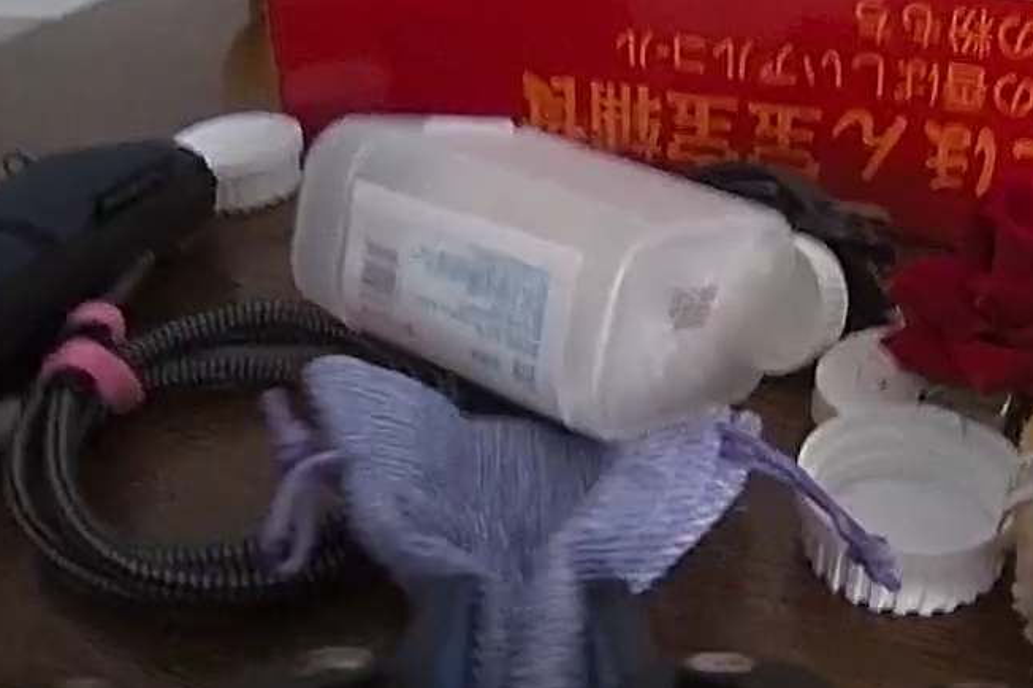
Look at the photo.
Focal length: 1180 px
In the camera's frame, what displacement brings the printed label at (553, 282) to where the white ribbed screw cap at (902, 512) is? Give left/right, up/down and forward/back. (in m)
=> right 0.057 m; down 0.038 m; back 0.020 m
Is the width of the printed label at (553, 282) shorter than 0.05 m? Yes or no?
=> yes
